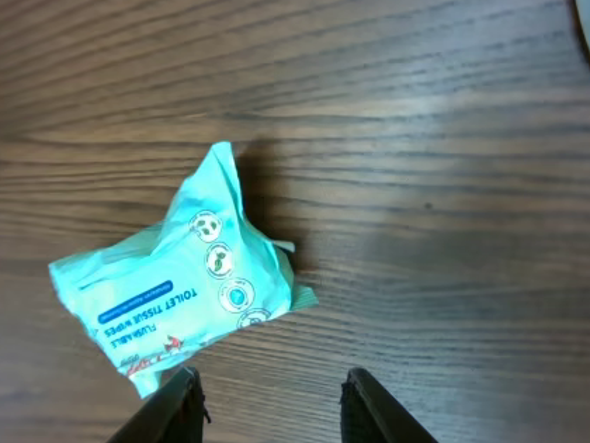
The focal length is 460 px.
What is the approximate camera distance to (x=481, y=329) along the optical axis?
0.187 meters

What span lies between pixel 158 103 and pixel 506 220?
0.523ft

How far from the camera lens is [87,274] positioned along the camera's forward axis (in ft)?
0.664

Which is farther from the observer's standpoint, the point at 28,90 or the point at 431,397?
the point at 28,90

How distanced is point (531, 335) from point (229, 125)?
151mm

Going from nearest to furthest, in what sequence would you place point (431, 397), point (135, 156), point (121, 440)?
point (121, 440)
point (431, 397)
point (135, 156)

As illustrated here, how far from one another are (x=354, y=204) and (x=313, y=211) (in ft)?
0.060

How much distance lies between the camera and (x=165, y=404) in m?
0.074

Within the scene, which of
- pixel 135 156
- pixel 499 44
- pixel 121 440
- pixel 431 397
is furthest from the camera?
pixel 135 156

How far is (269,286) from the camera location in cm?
17.7

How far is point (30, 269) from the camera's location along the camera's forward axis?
0.264 metres

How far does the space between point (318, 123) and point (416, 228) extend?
0.059m

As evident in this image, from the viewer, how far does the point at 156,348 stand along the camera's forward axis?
19.5 centimetres

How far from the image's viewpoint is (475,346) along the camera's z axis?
189 millimetres

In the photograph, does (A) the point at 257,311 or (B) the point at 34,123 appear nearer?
(A) the point at 257,311

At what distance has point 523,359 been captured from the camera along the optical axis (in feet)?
0.605

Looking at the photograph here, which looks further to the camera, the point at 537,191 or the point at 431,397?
the point at 431,397

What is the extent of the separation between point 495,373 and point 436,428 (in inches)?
1.47

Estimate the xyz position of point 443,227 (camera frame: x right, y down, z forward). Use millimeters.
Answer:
(58, 2, 184)

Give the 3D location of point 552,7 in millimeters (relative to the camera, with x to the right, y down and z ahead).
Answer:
(87, -72, 158)

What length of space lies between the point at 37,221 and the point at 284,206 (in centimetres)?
15.3

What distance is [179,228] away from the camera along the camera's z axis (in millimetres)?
182

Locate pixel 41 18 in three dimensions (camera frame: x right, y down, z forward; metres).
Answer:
(-0.130, -0.104, 0.226)
